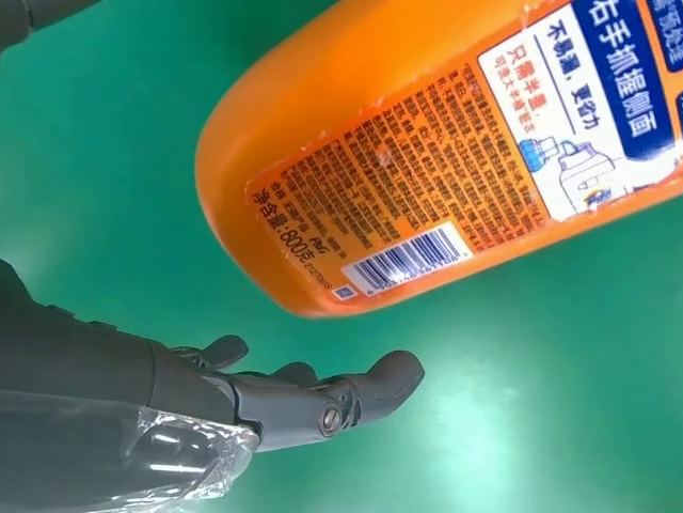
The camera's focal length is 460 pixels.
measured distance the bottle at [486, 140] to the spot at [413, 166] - 1.7 centimetres
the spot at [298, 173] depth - 11.7 centimetres
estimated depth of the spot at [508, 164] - 11.0 centimetres
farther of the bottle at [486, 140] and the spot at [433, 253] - the spot at [433, 253]
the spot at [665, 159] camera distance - 10.7 centimetres
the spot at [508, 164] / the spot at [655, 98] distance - 2.9 centimetres
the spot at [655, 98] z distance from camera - 9.8 centimetres
